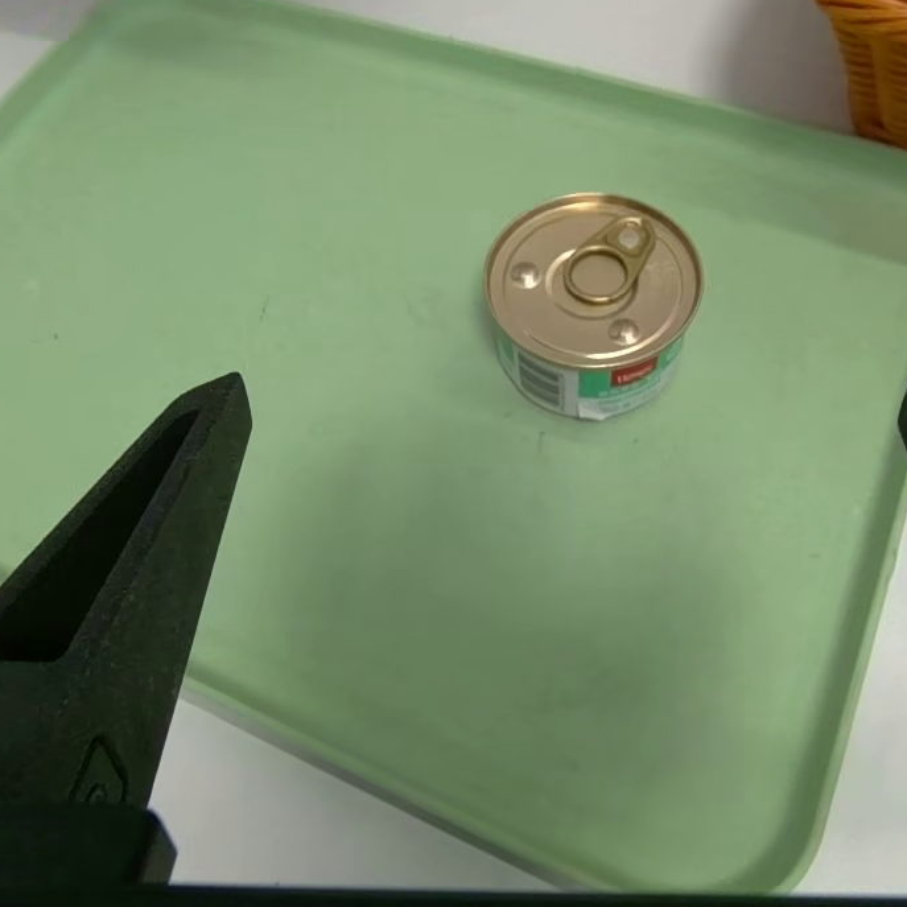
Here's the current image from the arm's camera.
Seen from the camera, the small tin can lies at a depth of 26.8 cm.
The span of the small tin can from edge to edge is 6.5 cm.
